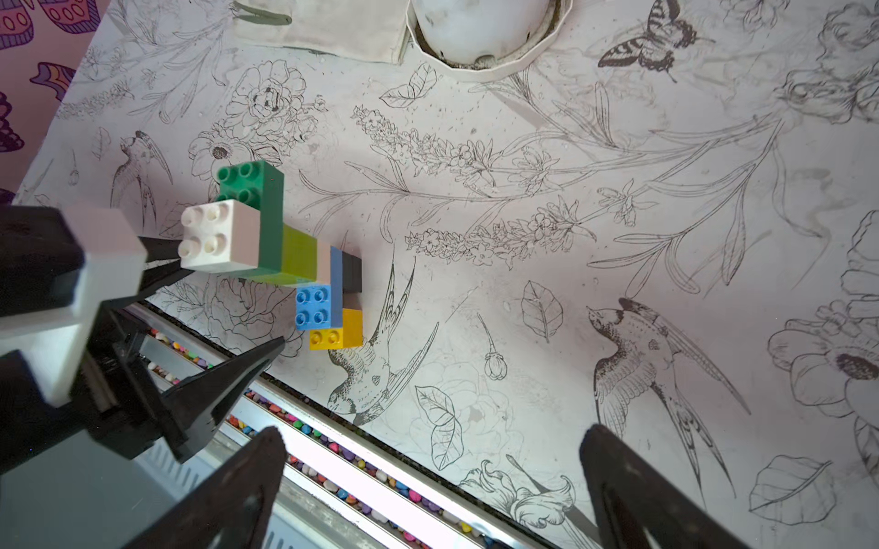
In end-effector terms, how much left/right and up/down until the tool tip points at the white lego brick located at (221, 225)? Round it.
11 centimeters left, 3 centimeters up
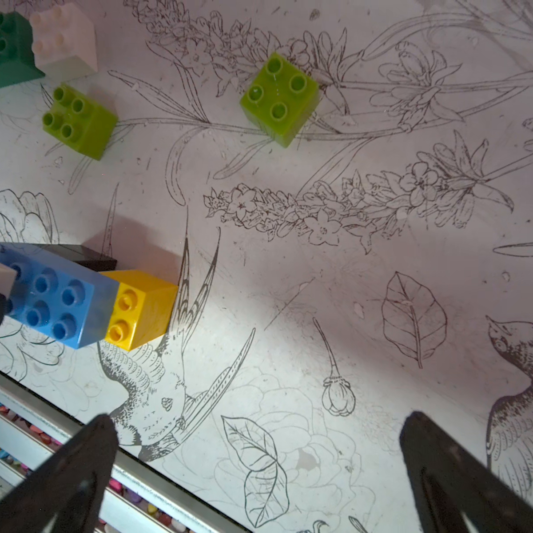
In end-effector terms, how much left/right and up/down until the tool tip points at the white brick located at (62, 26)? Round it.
13 centimeters left, 13 centimeters up
